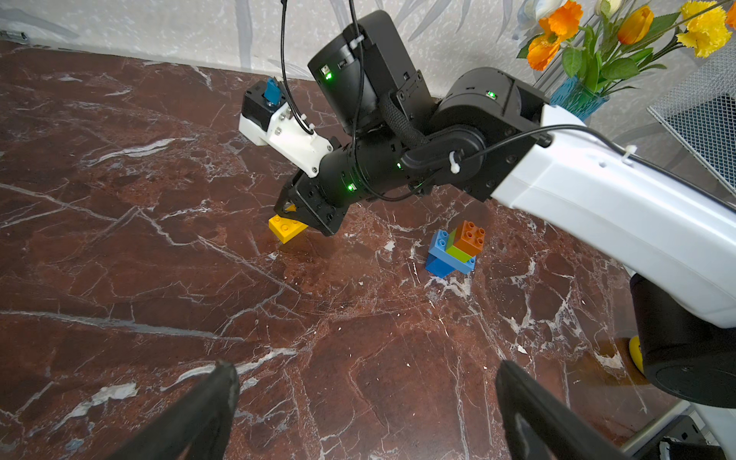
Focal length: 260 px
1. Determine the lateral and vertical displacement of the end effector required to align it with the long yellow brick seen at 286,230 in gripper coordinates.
Left 10.6 cm and down 6.9 cm.
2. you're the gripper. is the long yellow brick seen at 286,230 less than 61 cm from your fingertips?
Yes.
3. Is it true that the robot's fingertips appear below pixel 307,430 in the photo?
No.
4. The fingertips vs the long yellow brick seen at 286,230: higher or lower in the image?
Lower.
